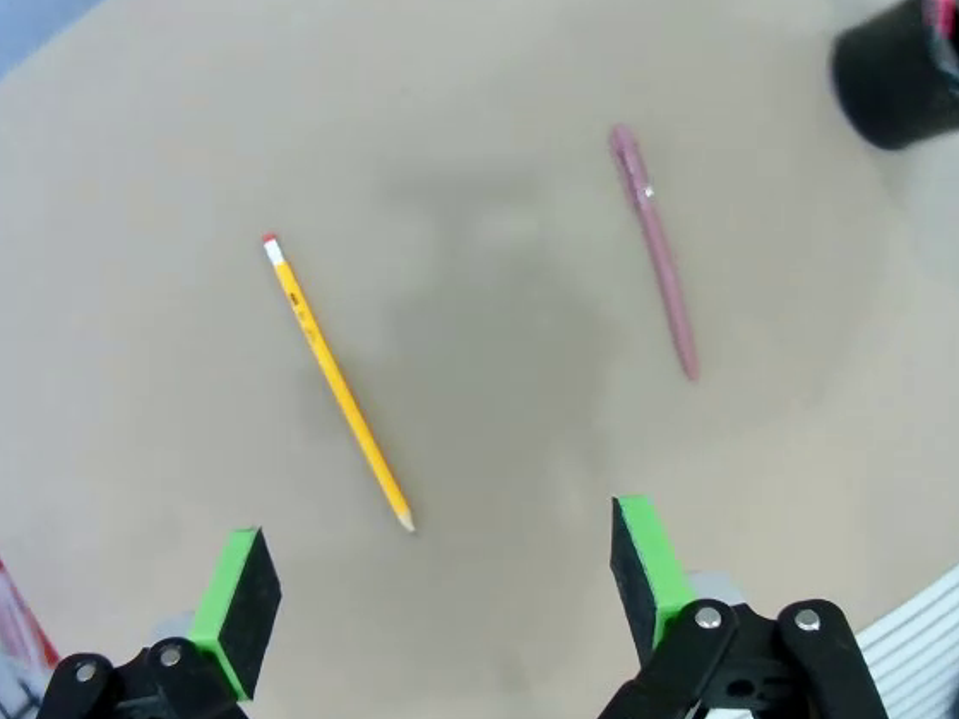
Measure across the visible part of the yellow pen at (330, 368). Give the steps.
Physical size ~ 18.3 cm
Edges: (265, 237), (411, 532)
Apparent size = sqrt((411 - 265)**2 + (532 - 237)**2) = 329 px
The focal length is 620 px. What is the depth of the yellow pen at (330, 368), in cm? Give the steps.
Depth = focal length * physical size / apparent size = 620 * 18.3 / 329 = 34.5 cm
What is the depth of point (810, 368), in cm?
31.9
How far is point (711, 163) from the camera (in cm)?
31.0
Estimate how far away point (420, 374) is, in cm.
33.5
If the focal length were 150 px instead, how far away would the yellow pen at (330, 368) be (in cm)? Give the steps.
Depth = focal length * physical size / apparent size = 150 * 18.3 / 329 = 8.3 cm
